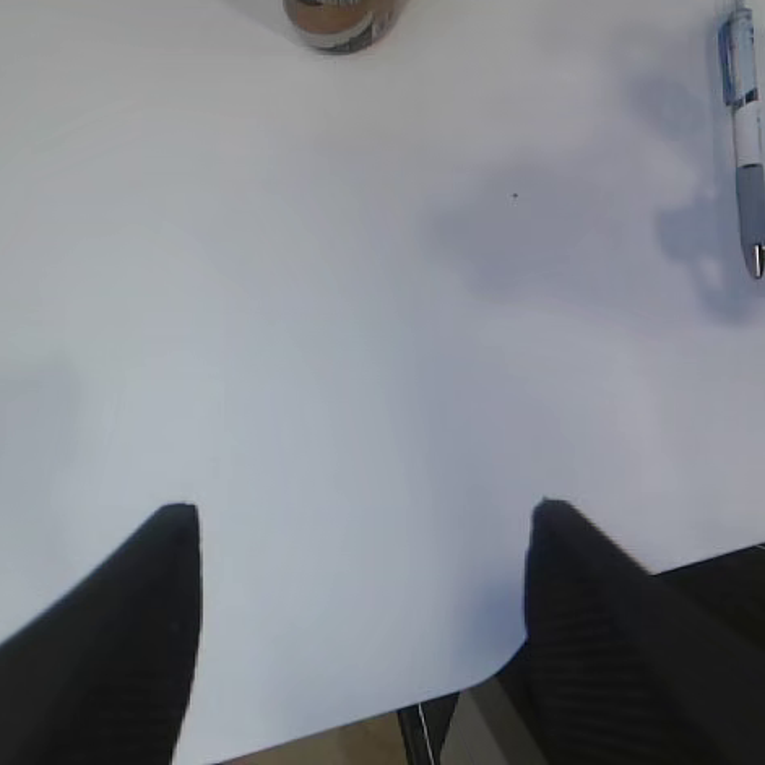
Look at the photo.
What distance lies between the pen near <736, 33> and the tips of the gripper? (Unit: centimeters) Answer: around 39.1 centimeters
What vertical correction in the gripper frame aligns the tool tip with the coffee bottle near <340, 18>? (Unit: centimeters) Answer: 8.2 centimeters up
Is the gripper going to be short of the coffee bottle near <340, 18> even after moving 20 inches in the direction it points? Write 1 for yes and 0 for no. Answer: 0
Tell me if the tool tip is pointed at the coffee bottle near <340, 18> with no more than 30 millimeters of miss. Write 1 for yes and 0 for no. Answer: 0
